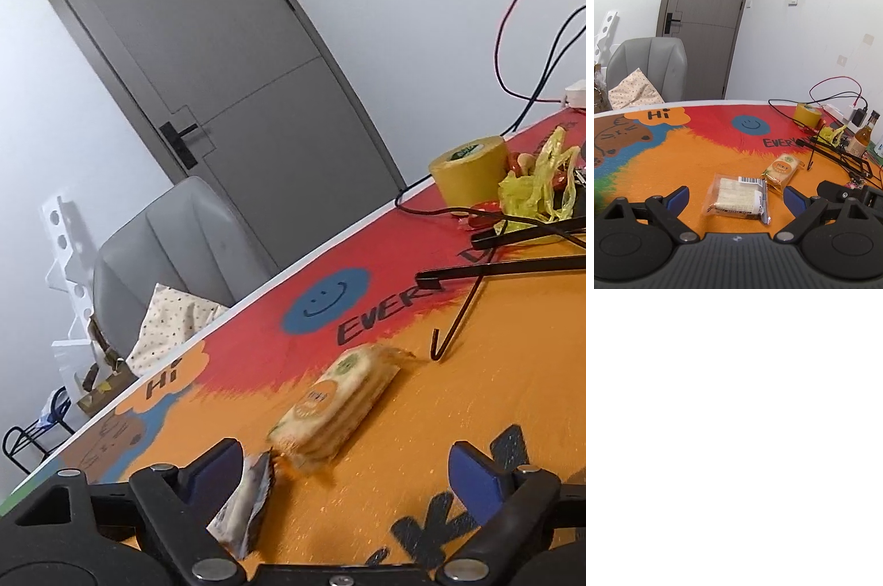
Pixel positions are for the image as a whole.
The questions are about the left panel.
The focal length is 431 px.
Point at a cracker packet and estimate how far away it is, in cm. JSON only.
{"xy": [340, 405], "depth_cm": 24.4}
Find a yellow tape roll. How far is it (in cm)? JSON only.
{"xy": [471, 166], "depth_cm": 34.9}
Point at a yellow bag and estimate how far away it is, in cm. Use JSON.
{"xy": [538, 185], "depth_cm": 28.0}
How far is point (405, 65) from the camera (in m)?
1.131
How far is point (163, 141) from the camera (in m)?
1.606
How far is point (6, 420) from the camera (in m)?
1.926
